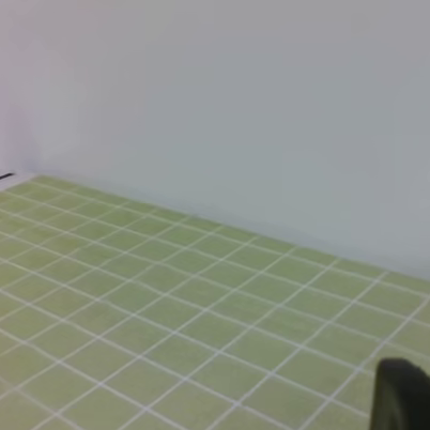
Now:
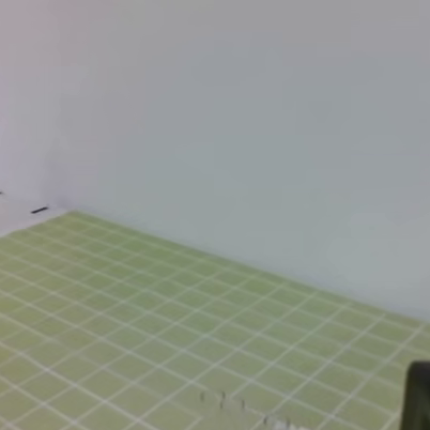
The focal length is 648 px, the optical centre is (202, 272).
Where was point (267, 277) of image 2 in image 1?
[307, 252]
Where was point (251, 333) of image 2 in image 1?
[291, 340]
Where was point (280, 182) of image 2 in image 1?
[322, 110]
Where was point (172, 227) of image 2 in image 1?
[170, 188]
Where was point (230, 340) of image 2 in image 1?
[258, 354]
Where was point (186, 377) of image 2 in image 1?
[191, 422]
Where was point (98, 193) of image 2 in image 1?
[73, 148]
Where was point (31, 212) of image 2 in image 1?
out of view
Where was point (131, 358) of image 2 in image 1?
[103, 392]
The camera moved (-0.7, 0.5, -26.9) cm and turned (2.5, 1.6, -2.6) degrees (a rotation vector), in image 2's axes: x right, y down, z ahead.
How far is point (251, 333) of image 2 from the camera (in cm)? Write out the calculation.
Same point in image 1: (291, 340)
Lens distortion: small
Without the rotation = (291, 340) rotated by (-2.5, -1.6, 2.6) degrees = (269, 372)
Shift in y = 372 - 333 = 39 px
Pixels from centre = 372 - 272 = 100 px
Depth = (focal length * move down - pixels from centre * move ahead) / shift = (648 * 0.5 - 100 * (-26.9)) / 39 = (324 - (-2690)) / 39 = 3014 / 39 = 77.3 cm
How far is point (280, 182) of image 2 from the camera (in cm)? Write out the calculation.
Same point in image 1: (322, 110)
Lens distortion: small
Without the rotation = (322, 110) rotated by (-2.5, -1.6, 2.6) degrees = (309, 146)
Shift in y = 146 - 182 = -36 px
Pixels from centre = 146 - 272 = -126 px
Depth = (focal length * move down - pixels from centre * move ahead) / shift = (648 * 0.5 - (-126) * (-26.9)) / (-36) = (324 - 3389.4) / (-36) = -3065.4 / (-36) = 85.2 cm
